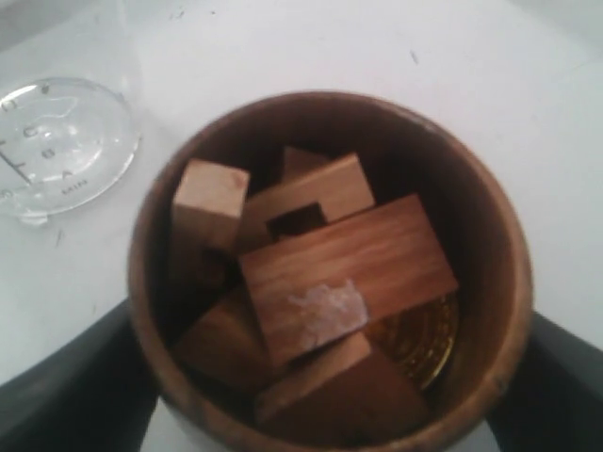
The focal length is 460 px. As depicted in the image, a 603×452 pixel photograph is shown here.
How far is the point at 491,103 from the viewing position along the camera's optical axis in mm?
199

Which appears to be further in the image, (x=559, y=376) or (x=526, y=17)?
(x=526, y=17)

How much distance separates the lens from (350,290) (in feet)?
0.291

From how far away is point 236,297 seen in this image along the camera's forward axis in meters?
0.090

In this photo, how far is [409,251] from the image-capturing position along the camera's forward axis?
93 mm

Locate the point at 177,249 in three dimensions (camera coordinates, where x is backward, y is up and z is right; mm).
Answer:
(-89, -8, -24)

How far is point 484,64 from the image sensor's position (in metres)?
0.211

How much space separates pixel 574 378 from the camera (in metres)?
0.076

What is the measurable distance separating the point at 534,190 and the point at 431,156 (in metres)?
0.098

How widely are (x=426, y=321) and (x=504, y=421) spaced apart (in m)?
0.027

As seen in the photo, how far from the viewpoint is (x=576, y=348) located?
0.266 ft

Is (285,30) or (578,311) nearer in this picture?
(578,311)

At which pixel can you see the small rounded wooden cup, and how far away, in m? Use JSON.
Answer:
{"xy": [476, 201], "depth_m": 0.096}

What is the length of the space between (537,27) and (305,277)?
0.204m

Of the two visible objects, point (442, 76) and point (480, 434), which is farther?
point (442, 76)

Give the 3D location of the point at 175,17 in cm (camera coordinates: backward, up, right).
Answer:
(-20.8, 8.3, -5.5)

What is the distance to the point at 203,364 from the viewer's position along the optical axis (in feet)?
0.284

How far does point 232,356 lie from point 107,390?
2.5 cm
